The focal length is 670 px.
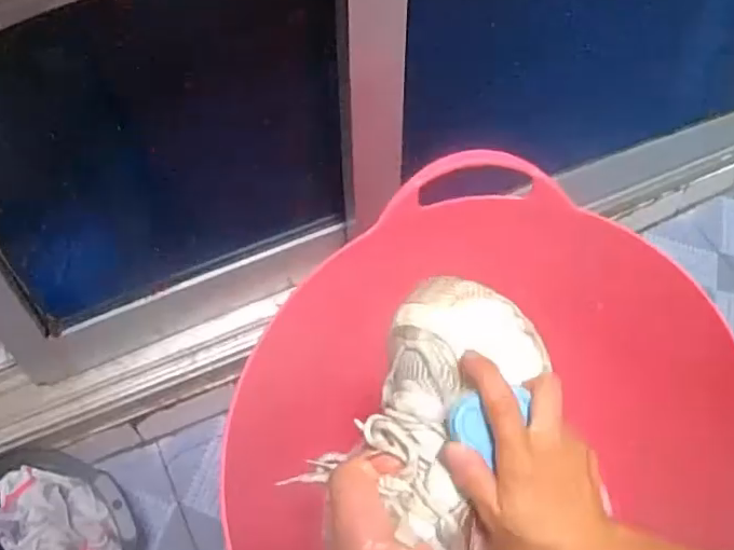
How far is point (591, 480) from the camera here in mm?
388

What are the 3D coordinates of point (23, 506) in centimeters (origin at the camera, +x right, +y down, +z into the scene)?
(-43.0, 28.2, 70.4)

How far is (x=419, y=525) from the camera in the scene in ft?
1.284

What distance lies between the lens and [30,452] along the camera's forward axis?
0.748 m

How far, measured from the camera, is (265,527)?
1.464ft

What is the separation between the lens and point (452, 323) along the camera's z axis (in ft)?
1.377

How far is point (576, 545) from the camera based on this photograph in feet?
1.158

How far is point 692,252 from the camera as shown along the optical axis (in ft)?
3.231

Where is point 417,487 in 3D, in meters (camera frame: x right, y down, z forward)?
(0.029, 0.135, 0.408)

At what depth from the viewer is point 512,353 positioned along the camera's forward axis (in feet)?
1.420

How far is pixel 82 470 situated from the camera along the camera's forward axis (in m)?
0.752

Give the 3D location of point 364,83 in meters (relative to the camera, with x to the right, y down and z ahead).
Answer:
(-0.004, -0.167, 0.570)

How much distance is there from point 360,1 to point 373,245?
202 millimetres

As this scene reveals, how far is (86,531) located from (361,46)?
0.611 meters
